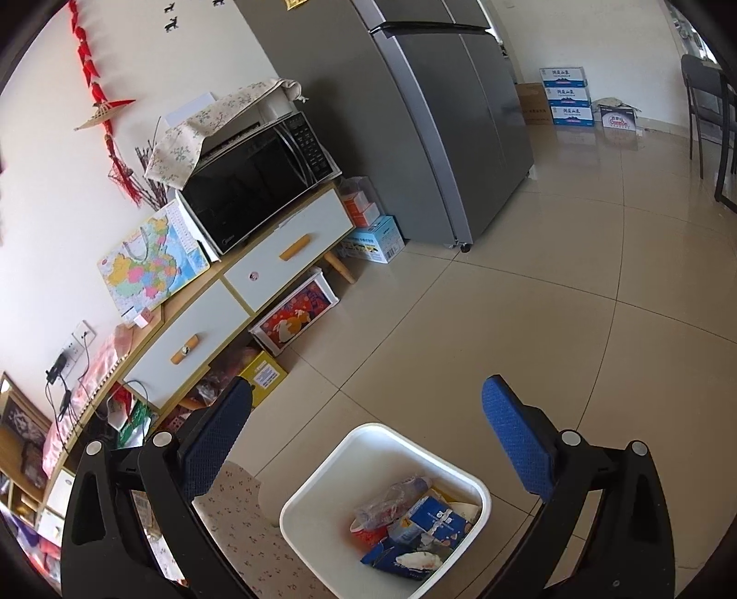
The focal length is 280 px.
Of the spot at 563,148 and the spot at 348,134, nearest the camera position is the spot at 348,134.
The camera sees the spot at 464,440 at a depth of 53.6cm.
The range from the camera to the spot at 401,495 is 42.6cm.
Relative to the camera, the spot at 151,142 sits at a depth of 66.7cm.
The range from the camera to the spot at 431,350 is 75.1cm.
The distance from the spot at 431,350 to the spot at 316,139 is 72.8cm.
